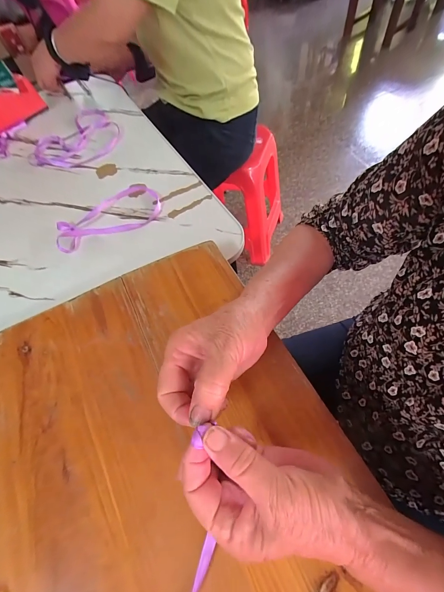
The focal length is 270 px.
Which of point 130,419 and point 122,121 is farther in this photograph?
point 122,121

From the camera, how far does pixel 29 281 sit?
0.47m

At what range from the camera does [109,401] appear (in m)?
0.30

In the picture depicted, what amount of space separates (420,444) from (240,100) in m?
0.93

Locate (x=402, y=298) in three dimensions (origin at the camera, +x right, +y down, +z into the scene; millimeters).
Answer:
(184, 4, 263)

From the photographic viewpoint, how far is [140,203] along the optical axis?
54.1 cm

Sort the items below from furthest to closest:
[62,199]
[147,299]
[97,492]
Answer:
[62,199]
[147,299]
[97,492]

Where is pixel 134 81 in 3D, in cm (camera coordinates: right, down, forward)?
(-30.0, -74.5, 103.6)

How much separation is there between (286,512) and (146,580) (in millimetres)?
169

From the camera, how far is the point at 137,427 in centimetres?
28.0

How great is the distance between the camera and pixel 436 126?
0.22 m

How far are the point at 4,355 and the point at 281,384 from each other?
34.1cm

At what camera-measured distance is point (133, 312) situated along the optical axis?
360 millimetres

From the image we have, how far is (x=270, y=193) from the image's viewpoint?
1247 millimetres

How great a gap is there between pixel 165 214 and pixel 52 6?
235.8 centimetres

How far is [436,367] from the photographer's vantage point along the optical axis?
230 mm

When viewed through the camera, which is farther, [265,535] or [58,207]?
[58,207]

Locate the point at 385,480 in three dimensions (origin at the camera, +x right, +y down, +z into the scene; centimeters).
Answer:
(21.4, 24.2, 31.9)

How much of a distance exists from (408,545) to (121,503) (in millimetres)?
238

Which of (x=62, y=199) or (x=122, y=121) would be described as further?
(x=122, y=121)

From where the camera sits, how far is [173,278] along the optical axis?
38.1cm

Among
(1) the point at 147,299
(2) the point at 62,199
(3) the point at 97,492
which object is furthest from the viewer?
(2) the point at 62,199

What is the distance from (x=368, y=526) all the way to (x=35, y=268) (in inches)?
22.10
